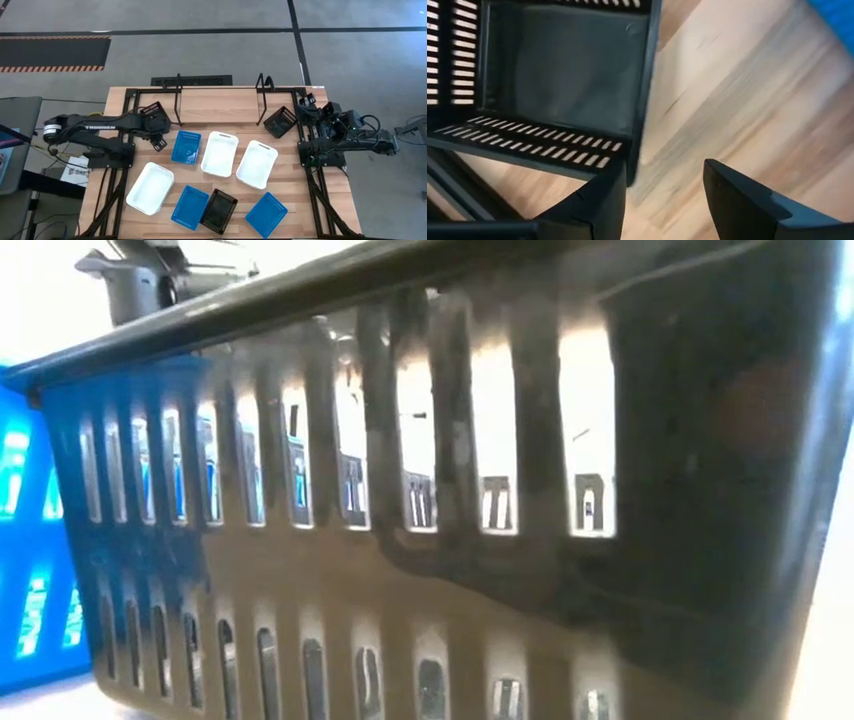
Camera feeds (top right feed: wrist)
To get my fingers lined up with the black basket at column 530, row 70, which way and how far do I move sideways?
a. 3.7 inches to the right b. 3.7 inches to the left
b.
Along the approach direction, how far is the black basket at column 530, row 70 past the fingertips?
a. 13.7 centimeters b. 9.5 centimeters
b.
